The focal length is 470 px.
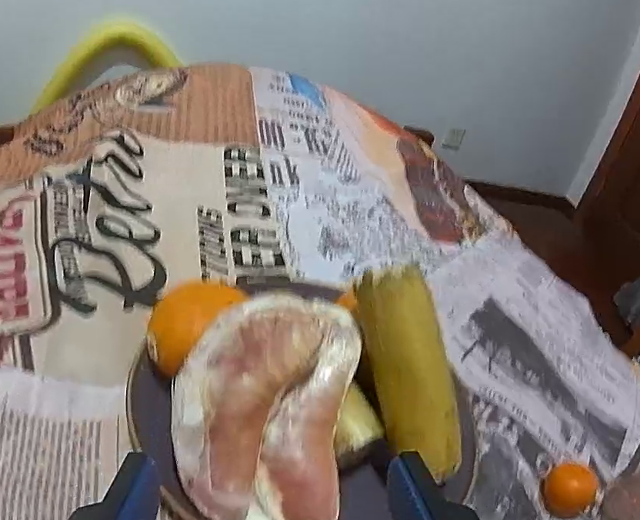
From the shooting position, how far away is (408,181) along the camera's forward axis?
1.845 feet

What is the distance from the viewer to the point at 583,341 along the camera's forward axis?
0.40 meters

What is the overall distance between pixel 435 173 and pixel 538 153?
5.561ft

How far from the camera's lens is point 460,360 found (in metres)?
0.32

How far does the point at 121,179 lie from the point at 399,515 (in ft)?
1.30

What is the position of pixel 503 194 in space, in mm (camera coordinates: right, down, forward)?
(865, -333, 2115)

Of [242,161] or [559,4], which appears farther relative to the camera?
[559,4]

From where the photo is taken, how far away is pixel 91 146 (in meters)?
0.46

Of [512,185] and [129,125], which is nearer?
[129,125]

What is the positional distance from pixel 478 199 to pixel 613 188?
1842 millimetres

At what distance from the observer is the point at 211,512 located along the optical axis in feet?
0.56

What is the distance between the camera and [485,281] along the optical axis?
40.5 centimetres

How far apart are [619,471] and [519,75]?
71.31 inches

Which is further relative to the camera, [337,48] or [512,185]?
[512,185]

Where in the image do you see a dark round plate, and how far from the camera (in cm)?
(152, 415), 20.9 cm

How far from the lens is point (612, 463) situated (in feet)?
0.95

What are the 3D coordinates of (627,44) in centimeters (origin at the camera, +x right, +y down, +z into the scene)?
(146.4, -109.3, 173.7)

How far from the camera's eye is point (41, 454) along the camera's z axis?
0.596 ft
